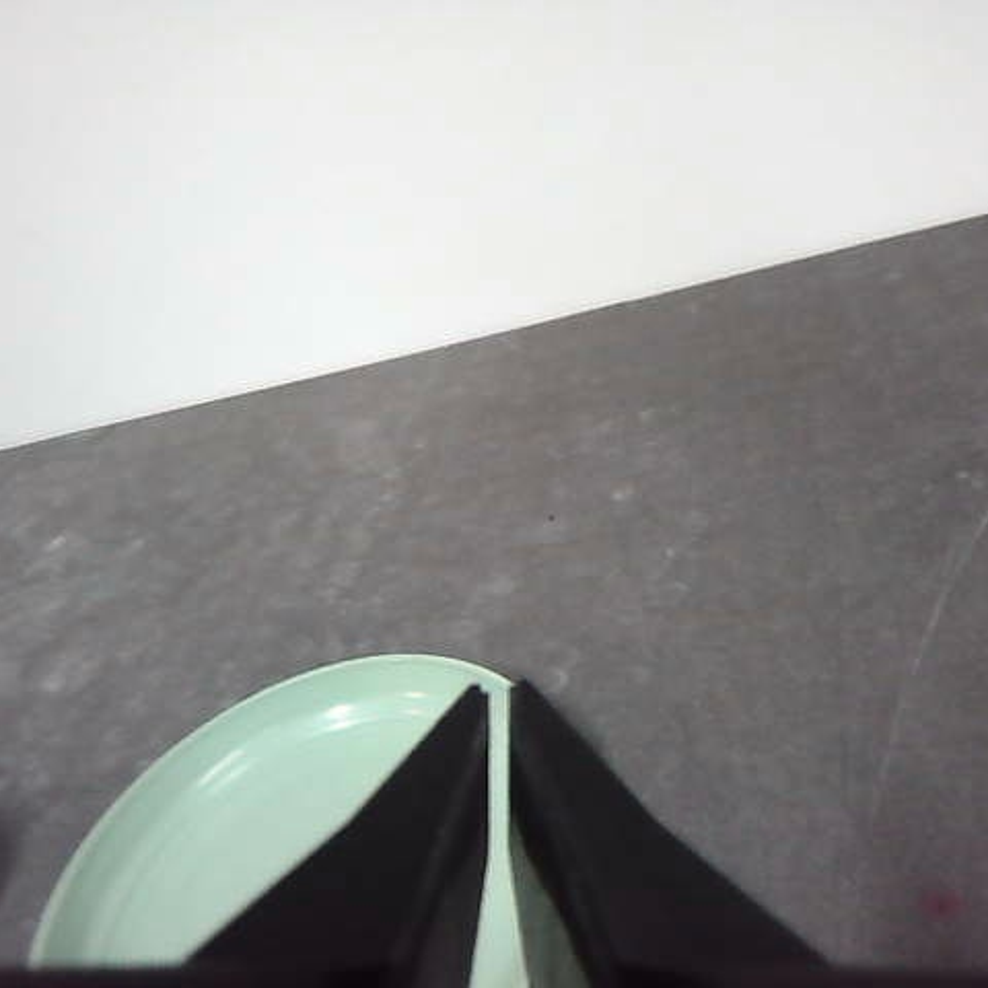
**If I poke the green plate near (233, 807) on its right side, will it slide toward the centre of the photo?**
no

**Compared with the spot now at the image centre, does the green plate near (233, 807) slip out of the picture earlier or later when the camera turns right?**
earlier

